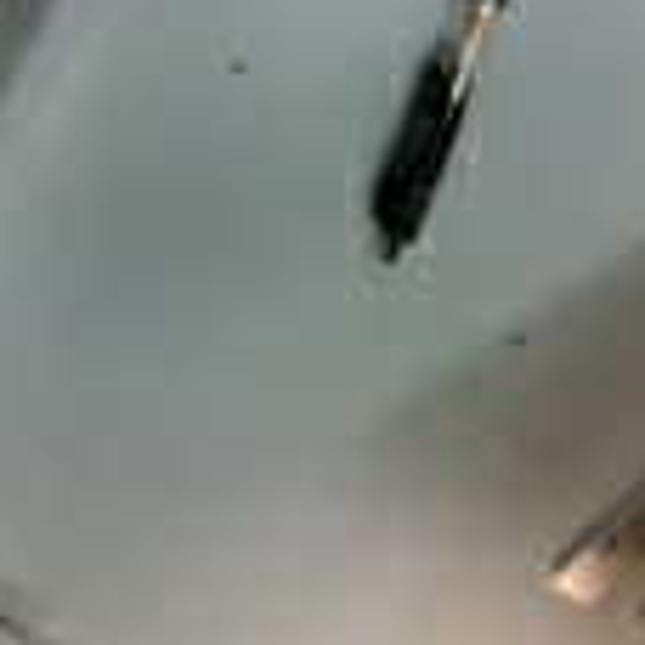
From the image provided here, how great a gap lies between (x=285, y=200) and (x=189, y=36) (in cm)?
5.3

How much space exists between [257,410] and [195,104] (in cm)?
10.4

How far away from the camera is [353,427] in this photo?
29.7 cm

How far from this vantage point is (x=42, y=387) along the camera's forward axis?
292mm

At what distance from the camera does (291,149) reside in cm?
25.5

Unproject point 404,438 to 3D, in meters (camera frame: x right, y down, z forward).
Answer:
(0.029, 0.041, 0.299)

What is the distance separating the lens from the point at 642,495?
1.005 feet

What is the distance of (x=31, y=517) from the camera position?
31.6 centimetres

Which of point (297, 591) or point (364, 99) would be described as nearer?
point (364, 99)

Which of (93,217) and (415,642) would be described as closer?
(93,217)

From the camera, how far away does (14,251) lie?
0.270 meters

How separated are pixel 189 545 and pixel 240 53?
0.179m

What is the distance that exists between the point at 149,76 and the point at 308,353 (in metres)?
0.098

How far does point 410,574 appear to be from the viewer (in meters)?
0.327

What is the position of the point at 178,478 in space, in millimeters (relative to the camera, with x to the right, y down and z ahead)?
(-52, 56, 308)

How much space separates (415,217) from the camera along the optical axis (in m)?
0.252

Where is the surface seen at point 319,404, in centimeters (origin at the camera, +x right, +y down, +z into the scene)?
(-0.1, 2.8, 29.3)

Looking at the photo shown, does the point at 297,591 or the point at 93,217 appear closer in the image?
the point at 93,217

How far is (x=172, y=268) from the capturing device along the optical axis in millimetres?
272

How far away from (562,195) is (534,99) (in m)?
0.031

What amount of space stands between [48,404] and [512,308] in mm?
159
